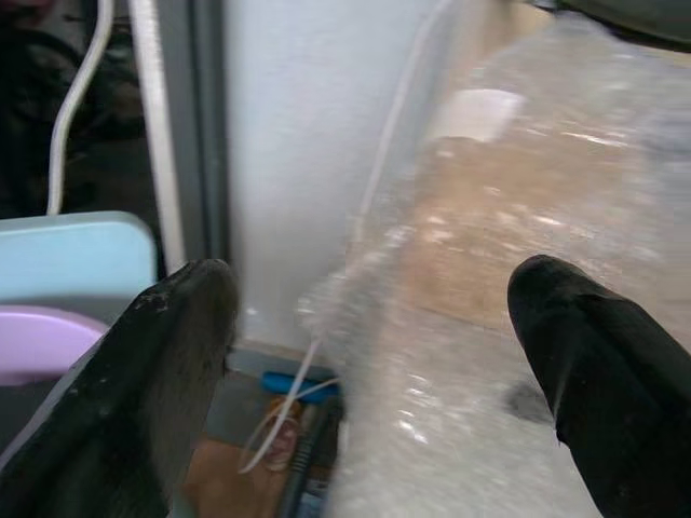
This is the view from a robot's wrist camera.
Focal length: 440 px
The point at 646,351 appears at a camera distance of 0.06 m.
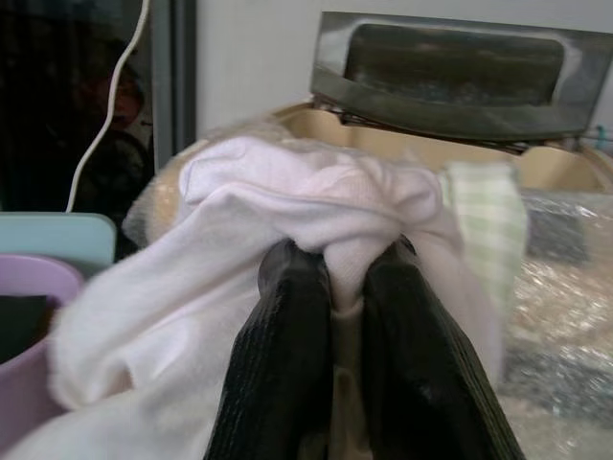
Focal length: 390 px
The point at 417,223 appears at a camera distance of 0.10 m.
